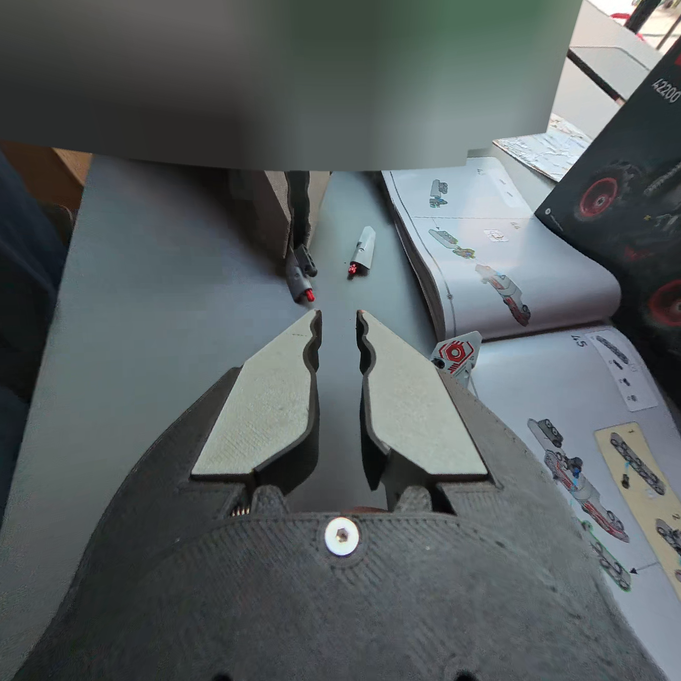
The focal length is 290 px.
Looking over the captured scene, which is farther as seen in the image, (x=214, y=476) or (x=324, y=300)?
(x=324, y=300)

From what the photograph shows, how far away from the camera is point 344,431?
0.160m

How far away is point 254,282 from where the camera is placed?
199 mm

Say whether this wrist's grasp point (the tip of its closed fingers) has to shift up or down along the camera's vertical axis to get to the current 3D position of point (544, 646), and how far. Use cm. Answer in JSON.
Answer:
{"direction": "down", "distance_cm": 5.6}

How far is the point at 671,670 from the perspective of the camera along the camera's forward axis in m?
0.125

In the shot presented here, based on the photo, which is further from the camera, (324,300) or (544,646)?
(324,300)

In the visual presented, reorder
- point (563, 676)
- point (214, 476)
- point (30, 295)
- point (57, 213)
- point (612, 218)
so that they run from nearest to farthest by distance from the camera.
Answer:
point (563, 676) → point (214, 476) → point (30, 295) → point (612, 218) → point (57, 213)

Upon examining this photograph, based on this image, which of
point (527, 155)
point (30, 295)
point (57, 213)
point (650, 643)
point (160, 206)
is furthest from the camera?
point (527, 155)

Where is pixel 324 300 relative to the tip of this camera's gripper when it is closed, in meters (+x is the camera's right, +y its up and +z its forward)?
(-0.011, 0.014, 0.045)

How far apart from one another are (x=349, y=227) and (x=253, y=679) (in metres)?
0.236

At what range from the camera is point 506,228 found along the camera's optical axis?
0.231 metres

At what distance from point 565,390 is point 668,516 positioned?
0.077 m

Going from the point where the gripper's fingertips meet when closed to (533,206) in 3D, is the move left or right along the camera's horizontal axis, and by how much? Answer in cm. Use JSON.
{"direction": "right", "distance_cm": 17.4}

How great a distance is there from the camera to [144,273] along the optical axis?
0.195 metres

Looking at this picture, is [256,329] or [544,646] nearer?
[544,646]

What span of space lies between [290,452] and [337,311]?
135 millimetres

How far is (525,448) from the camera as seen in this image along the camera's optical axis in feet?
0.229

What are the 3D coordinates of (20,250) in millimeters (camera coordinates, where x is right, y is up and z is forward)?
(-191, 54, 170)

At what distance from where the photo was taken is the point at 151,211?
0.219 metres

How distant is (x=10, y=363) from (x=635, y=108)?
1.283ft

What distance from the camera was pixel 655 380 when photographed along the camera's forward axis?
191mm

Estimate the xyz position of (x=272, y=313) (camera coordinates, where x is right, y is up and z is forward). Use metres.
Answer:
(-0.045, 0.018, 0.190)

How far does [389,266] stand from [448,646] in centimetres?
20.3

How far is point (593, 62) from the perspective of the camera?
15.86 inches

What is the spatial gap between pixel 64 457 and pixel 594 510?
274 mm

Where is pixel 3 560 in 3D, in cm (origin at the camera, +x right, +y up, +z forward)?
(-14.7, -9.6, 12.4)

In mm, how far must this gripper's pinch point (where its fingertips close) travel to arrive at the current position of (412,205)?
141
